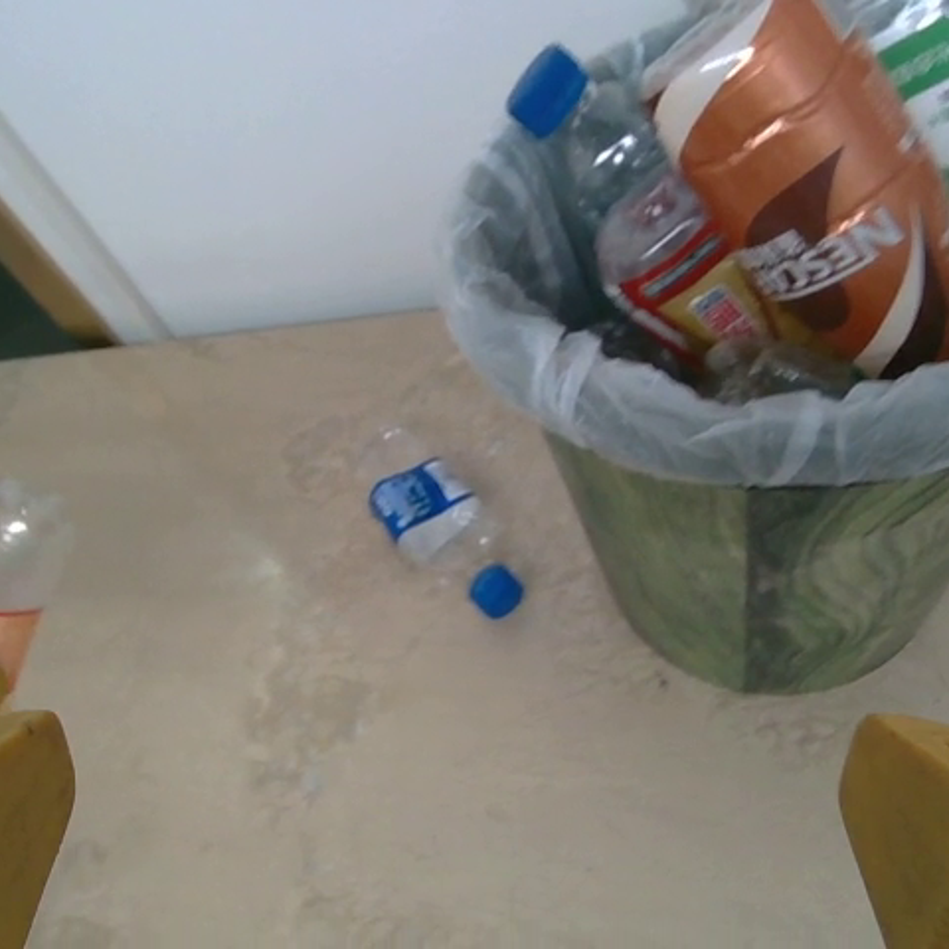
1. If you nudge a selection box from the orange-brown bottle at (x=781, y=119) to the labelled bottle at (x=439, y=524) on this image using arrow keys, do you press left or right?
left
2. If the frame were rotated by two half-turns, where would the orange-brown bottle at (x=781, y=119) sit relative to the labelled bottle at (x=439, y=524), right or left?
right
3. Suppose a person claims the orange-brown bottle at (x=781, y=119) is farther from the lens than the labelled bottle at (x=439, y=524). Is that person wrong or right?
wrong
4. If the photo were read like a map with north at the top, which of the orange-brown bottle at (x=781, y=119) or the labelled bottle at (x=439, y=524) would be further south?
the labelled bottle
